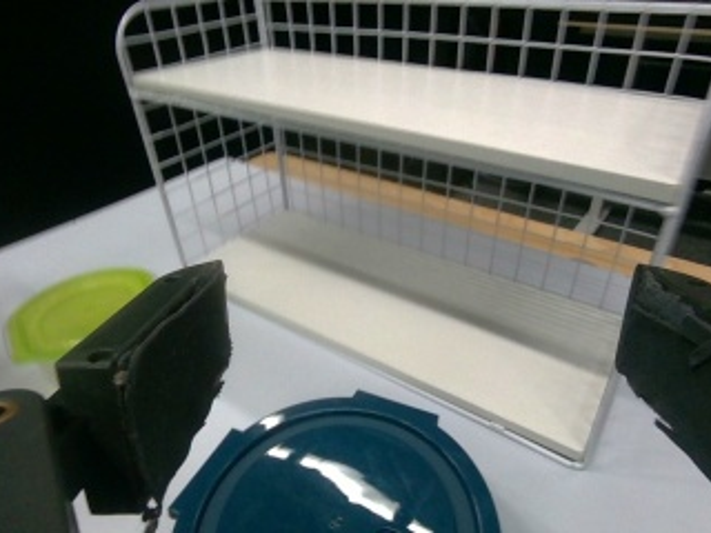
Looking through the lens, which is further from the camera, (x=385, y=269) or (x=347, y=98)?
(x=385, y=269)

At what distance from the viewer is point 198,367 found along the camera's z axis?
82 millimetres

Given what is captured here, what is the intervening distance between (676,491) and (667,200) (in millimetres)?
200

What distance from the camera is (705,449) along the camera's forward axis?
0.071 metres

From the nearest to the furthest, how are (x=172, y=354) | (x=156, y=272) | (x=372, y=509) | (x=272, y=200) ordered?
(x=172, y=354), (x=372, y=509), (x=156, y=272), (x=272, y=200)

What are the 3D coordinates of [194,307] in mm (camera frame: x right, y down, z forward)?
(-26, 7, 81)

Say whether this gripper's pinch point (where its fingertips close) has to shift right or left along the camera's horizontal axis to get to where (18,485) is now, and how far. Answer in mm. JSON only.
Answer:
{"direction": "left", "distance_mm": 47}

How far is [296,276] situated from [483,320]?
18.2 centimetres

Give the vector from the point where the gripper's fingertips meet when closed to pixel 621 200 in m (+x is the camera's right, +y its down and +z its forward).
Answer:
(0.106, -0.036, 0.100)

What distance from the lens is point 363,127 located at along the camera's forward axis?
0.277 meters

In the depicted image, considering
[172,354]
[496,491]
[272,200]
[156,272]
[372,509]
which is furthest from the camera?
[272,200]

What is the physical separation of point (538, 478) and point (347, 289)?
22.4cm

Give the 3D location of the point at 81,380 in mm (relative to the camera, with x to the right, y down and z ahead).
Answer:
(-35, 15, 63)

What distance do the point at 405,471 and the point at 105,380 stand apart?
20.1 centimetres

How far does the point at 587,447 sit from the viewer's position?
0.985 ft

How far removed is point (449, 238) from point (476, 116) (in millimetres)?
267

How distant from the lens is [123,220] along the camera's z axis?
61.2cm

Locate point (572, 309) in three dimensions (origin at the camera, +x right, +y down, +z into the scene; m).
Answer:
(0.189, 0.038, 0.414)

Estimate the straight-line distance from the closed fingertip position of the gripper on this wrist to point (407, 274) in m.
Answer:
0.359

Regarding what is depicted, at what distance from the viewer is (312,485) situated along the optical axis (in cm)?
23.2

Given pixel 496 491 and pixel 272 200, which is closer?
pixel 496 491

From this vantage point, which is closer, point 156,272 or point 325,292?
point 325,292

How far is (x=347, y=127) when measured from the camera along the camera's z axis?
283mm

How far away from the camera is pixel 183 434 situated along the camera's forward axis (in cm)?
7.8

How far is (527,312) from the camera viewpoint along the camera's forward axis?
0.414 m

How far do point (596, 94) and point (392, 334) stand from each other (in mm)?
233

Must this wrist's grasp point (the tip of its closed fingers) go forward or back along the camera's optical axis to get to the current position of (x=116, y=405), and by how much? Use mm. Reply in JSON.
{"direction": "back", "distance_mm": 48}
